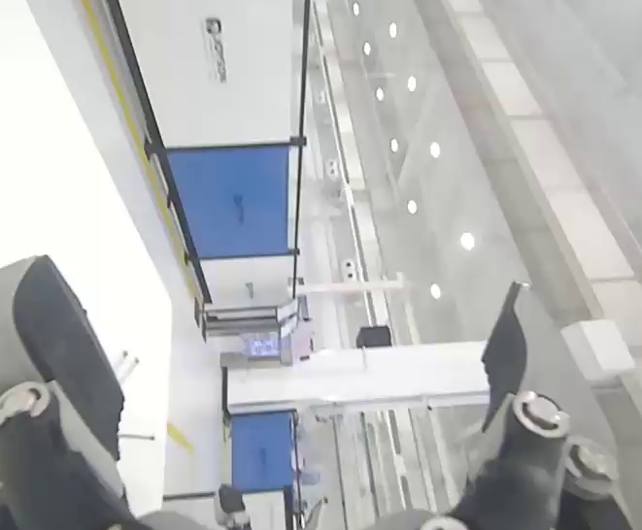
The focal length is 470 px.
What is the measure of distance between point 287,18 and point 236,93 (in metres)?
0.489

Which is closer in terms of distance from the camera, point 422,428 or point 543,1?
point 543,1

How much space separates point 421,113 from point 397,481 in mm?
4211

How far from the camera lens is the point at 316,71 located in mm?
6226

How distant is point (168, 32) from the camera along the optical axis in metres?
2.092

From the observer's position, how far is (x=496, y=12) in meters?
4.387

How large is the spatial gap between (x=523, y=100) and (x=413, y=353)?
95.08 inches

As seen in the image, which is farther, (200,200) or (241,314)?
(241,314)

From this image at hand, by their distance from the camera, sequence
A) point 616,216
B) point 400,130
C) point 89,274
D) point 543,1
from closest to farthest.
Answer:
point 89,274 → point 616,216 → point 543,1 → point 400,130

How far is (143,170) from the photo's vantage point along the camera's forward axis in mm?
2703

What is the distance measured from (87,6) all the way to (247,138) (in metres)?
1.029

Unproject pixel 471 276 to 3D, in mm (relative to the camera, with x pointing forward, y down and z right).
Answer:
(4628, 113, 1524)

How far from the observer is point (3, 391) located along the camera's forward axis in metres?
0.079

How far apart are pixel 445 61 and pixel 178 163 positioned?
3.525 metres

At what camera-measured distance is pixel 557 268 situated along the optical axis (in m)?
3.901

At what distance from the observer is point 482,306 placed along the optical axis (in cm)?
451.7

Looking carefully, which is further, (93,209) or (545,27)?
(545,27)

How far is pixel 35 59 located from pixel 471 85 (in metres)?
4.909

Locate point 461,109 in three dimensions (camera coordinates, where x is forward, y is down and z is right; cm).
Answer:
(477.0, -164.9, 147.9)

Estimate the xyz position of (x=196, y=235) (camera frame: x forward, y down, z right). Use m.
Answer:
(3.295, -0.223, -0.953)

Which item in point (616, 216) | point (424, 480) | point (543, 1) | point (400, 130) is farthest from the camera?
point (400, 130)

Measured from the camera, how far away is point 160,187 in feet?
9.571

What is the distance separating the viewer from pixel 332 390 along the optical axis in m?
3.778
